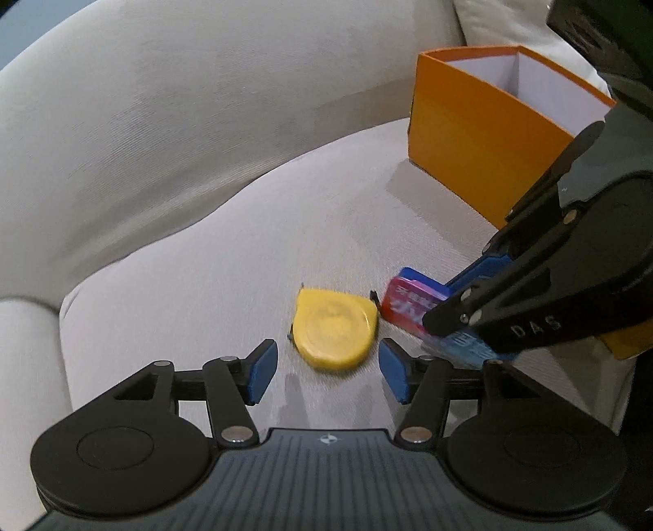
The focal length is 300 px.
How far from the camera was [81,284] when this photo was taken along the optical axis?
0.259m

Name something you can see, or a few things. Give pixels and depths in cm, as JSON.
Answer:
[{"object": "orange box", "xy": [486, 135], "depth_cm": 18.5}, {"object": "yellow tape measure", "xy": [333, 331], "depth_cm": 17.8}, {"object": "grey sofa seat", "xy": [196, 262], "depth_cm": 25.1}]

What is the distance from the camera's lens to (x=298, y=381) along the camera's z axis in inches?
7.25

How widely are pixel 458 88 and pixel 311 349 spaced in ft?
0.684

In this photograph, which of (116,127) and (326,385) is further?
(116,127)

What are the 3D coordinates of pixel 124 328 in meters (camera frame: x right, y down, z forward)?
(-0.179, 0.047, 0.220)

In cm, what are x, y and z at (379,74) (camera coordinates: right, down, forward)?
(6.5, -25.9, 32.7)

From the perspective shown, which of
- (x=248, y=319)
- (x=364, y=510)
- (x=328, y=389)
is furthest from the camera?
(x=248, y=319)

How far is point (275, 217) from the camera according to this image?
0.882ft

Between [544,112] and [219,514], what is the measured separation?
1.513 ft

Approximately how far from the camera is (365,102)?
0.340 metres

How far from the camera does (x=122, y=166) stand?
24.6cm

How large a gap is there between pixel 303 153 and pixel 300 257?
162 millimetres

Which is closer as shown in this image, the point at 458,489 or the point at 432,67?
the point at 458,489

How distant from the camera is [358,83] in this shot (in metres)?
0.323

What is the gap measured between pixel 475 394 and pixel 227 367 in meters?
0.082

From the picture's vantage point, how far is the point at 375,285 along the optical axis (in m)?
0.217

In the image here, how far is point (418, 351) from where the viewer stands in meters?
0.184
